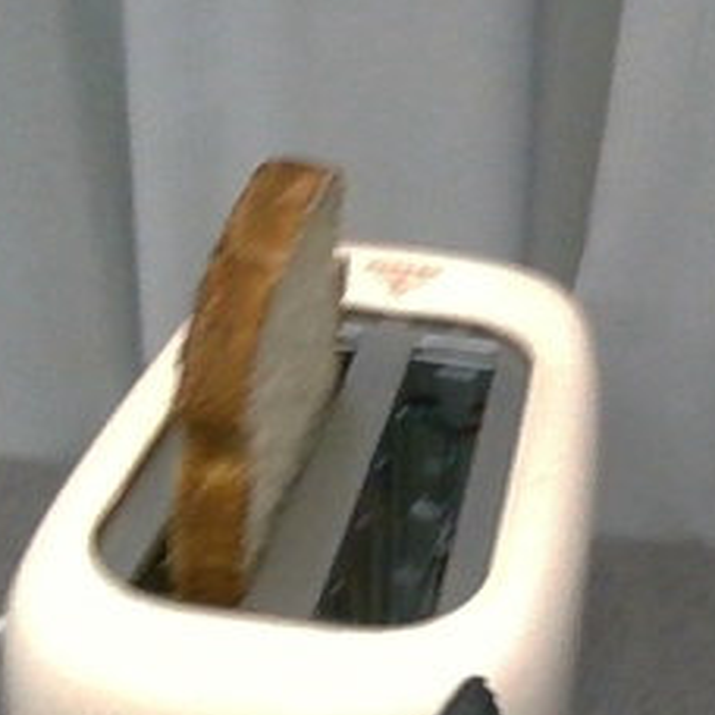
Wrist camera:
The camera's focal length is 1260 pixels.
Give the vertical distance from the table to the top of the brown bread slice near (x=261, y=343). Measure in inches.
9.2

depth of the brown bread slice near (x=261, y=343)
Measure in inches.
10.4

